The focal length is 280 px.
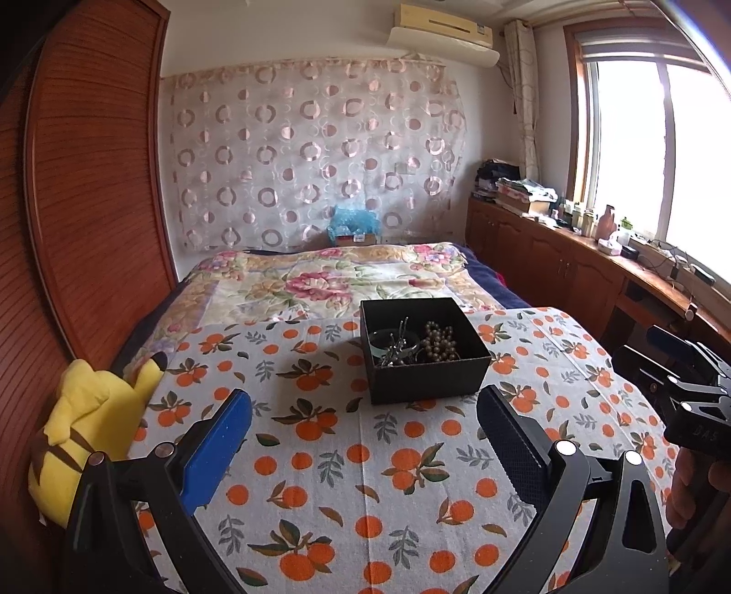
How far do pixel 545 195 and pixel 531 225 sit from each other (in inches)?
10.38

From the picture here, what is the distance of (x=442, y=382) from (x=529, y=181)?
6.636 ft

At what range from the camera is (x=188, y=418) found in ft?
0.824

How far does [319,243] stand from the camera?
2.123 metres

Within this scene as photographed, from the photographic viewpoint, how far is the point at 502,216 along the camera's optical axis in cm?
176.0

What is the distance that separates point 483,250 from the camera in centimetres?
206.3

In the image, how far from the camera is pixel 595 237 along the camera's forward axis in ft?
3.922

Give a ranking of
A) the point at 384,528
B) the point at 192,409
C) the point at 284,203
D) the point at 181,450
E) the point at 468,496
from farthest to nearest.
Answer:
1. the point at 284,203
2. the point at 192,409
3. the point at 468,496
4. the point at 384,528
5. the point at 181,450

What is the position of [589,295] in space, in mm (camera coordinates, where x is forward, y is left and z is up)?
(1104, -1149, 80)

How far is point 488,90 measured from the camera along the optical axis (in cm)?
162.5

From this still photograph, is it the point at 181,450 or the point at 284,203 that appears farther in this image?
the point at 284,203

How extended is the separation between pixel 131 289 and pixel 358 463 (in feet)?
3.357

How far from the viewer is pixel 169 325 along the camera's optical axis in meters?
0.753

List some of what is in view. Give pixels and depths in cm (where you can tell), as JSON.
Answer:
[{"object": "floral quilt", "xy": [329, 283], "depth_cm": 116.8}, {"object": "wooden wardrobe", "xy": [92, 182]}, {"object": "yellow plush toy", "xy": [92, 434]}, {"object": "brown bead string", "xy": [440, 341]}, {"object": "orange-print cloth", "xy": [365, 479], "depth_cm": 21.4}, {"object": "dark bangle", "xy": [394, 340]}]

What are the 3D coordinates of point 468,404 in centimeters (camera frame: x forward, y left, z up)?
(28.6, -11.6, -10.4)

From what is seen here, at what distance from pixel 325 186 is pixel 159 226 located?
127.3 centimetres

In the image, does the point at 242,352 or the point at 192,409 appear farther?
the point at 242,352

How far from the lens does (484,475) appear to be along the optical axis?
21.0 cm
